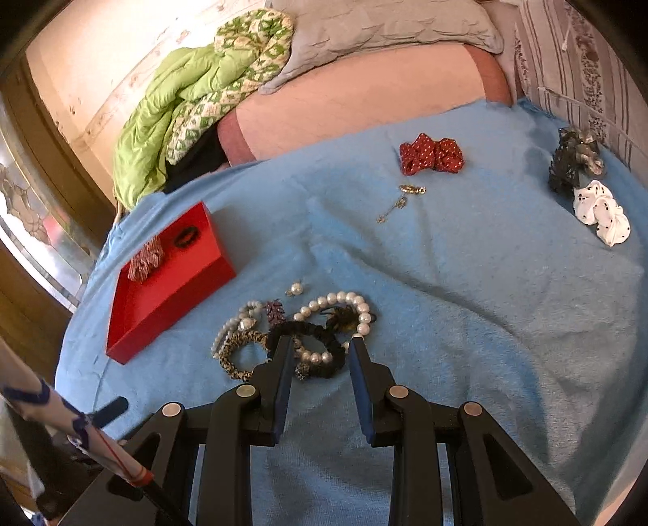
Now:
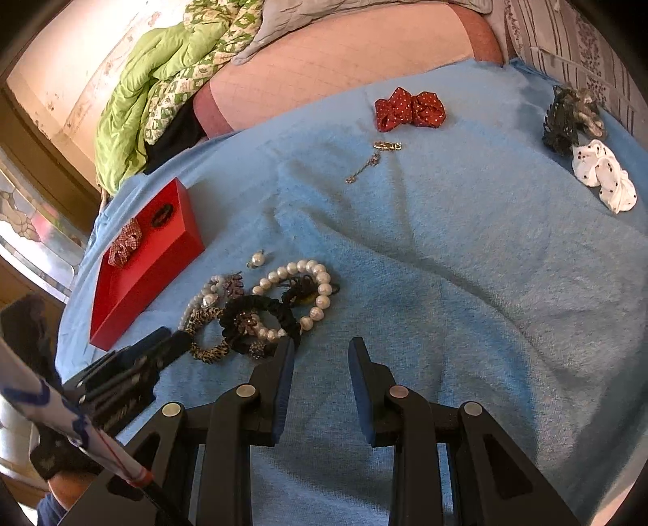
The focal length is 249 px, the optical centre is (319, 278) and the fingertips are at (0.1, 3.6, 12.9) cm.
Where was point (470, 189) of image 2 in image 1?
[486, 232]
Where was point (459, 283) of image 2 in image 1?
[480, 313]
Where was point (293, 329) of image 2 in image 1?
[337, 352]
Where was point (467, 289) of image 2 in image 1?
[487, 318]
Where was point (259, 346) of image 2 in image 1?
[304, 367]
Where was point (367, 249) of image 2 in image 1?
[403, 283]
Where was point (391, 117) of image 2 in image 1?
[416, 162]
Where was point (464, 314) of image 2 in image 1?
[484, 338]
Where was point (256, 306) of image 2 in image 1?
[299, 331]
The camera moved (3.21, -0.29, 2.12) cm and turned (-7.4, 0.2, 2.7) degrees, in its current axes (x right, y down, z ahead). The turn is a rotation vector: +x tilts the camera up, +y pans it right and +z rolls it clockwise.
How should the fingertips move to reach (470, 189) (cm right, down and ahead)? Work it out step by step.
Same point in image 1: (486, 232)
Lens distortion: too large to triangulate
Depth ≈ 17.2 cm
Right of the camera ≈ 12.8 cm
Down from the camera ≈ -7.6 cm
Offset = (right, down, depth) - fingertips = (12.8, -7.6, 17.2) - (0.1, 3.6, 12.9) = (12.7, -11.2, 4.3) cm
Would the fingertips close on that exact spot? no
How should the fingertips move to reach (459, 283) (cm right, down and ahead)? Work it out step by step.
Same point in image 1: (480, 313)
Lens distortion: too large to triangulate
Depth ≈ 14.1 cm
Right of the camera ≈ 9.0 cm
Down from the camera ≈ 0.3 cm
Offset = (right, down, depth) - fingertips = (9.0, 0.3, 14.1) - (0.1, 3.6, 12.9) = (8.9, -3.3, 1.2) cm
Would the fingertips close on that exact spot? no
